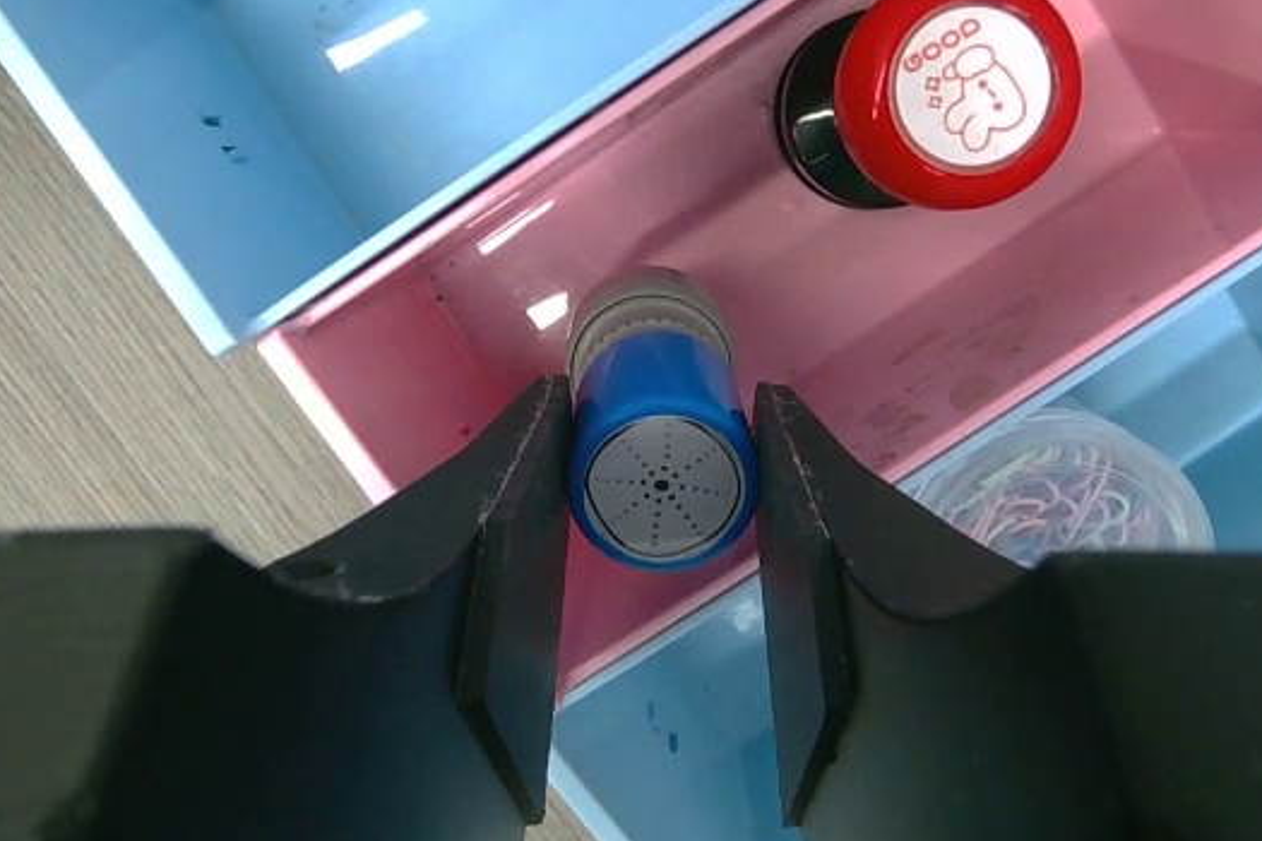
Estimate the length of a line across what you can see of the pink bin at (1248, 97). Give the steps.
Real size ≈ 7.3 cm
Opposite edges: (728, 22), (989, 417)
Size in the image = √((989 − 728)² + (417 − 22)²) = 473 px
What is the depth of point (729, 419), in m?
0.126
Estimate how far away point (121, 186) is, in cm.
13.1
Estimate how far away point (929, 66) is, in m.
0.133
